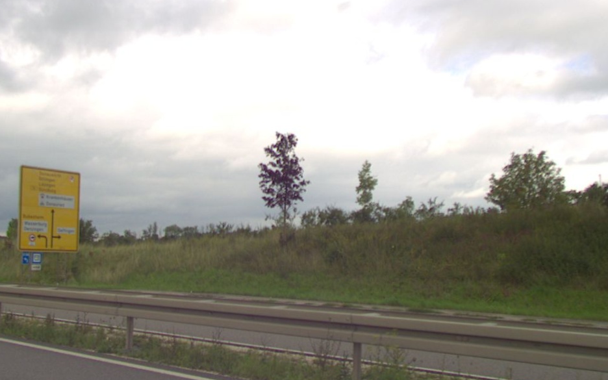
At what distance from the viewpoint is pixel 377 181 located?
3635cm

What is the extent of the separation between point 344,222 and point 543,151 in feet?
33.9

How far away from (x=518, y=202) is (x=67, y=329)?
2515 centimetres

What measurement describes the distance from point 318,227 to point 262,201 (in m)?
5.59

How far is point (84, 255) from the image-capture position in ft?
129

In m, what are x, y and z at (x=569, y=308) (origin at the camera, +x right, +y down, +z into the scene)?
(8.53, 3.75, 21.90)

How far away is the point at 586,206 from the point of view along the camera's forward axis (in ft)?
98.7

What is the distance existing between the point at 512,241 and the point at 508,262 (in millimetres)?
1716

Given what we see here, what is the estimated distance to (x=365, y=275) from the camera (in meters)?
27.8

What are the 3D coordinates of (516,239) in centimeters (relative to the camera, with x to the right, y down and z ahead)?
(820, 190, 2626)

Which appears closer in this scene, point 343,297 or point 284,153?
point 343,297

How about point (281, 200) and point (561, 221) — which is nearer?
point (561, 221)

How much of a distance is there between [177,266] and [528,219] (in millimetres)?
17154

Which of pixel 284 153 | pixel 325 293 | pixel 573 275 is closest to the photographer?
pixel 573 275

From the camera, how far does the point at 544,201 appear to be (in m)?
27.6

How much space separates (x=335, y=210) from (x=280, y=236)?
6.39m

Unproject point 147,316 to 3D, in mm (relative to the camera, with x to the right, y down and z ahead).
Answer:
(-2192, 1719, 8803)

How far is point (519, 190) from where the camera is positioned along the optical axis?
32423mm

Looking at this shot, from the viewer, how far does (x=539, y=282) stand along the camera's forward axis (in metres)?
23.5

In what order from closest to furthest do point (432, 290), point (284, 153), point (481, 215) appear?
point (432, 290), point (481, 215), point (284, 153)

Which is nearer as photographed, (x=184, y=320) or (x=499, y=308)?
(x=184, y=320)

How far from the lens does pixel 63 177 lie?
1343 inches

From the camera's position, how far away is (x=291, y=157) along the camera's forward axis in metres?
32.2
